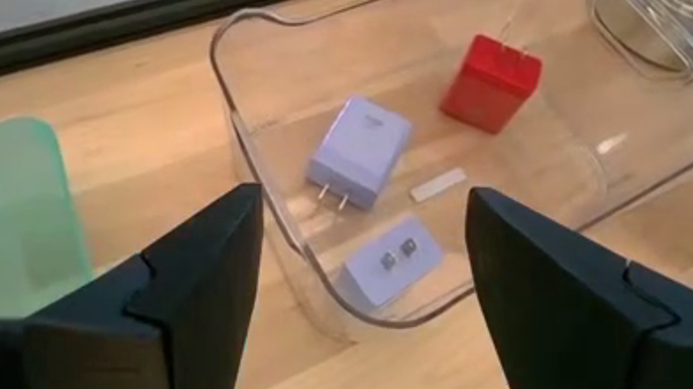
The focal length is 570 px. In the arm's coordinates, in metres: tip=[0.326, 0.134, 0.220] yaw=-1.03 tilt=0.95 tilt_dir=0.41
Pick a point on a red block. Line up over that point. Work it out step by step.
Red block: pixel (492, 82)
Going straight down, the gripper lands at: (254, 384)
Offset right in the image ≈ 0.133 m
Offset up in the image ≈ 0.165 m
Image right, in the arm's axes = (cos(yaw), sin(yaw)) = (cos(-1.03), sin(-1.03)) = (0.515, -0.857)
Image up, in the arm's axes = (-sin(yaw), cos(yaw)) = (0.857, 0.515)
Move = offset right × image right + offset up × image up = 0.133 × (0.515, -0.857) + 0.165 × (0.857, 0.515) = (0.210, -0.029) m
Target = tip + move = (0.326, 0.134) + (0.210, -0.029) = (0.536, 0.105) m
Length of the move = √(0.210² + (-0.029)²) = 0.212 m
Lined up before moving (within 0.02 m)? 0.212 ≥ 0.02, so no
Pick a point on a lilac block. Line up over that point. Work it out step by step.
Lilac block: pixel (356, 147)
Going straight down, the gripper lands at: (254, 384)
Offset right in the image ≈ 0.051 m
Offset up in the image ≈ 0.126 m
Image right, in the arm's axes = (cos(yaw), sin(yaw)) = (cos(-1.03), sin(-1.03)) = (0.515, -0.857)
Image up, in the arm's axes = (-sin(yaw), cos(yaw)) = (0.857, 0.515)
Move = offset right × image right + offset up × image up = 0.051 × (0.515, -0.857) + 0.126 × (0.857, 0.515) = (0.134, 0.021) m
Target = tip + move = (0.326, 0.134) + (0.134, 0.021) = (0.460, 0.155) m
Length of the move = √(0.134² + 0.021²) = 0.136 m
Lined up before moving (within 0.02 m)? 0.136 ≥ 0.02, so no
